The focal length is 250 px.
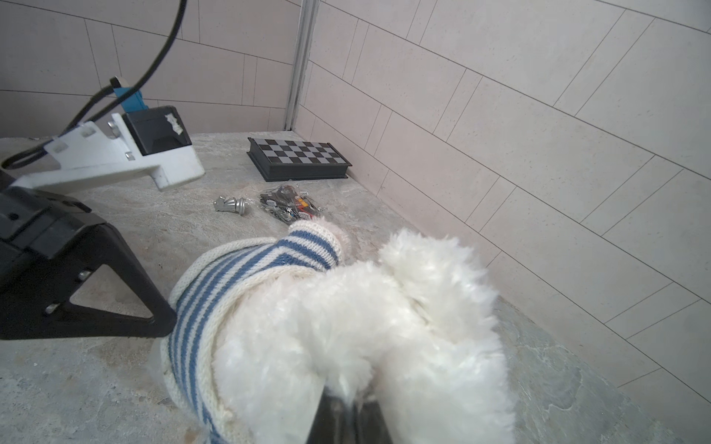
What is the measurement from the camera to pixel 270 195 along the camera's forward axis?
485 millimetres

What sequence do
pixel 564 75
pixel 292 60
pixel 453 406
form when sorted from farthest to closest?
pixel 292 60 → pixel 564 75 → pixel 453 406

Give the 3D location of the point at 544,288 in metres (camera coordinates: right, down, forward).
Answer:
(0.428, 0.097, 0.529)

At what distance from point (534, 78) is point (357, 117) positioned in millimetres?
400

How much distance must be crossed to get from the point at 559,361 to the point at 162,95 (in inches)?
39.30

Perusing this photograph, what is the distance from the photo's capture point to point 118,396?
0.237 meters

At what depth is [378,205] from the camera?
2.188 ft

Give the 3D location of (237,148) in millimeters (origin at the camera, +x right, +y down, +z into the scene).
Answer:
(-265, -213, 632)

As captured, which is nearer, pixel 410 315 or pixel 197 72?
pixel 410 315

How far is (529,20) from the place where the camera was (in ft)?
1.425

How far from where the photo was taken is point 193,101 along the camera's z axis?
63.8 centimetres

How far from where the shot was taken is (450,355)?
0.296 ft

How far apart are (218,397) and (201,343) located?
26mm

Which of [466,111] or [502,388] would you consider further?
[466,111]

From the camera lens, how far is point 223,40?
60.9cm

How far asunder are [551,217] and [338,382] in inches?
23.12

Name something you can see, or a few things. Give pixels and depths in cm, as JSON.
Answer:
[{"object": "folded chessboard case", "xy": [300, 157], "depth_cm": 62.5}]

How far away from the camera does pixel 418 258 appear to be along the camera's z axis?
0.102 meters
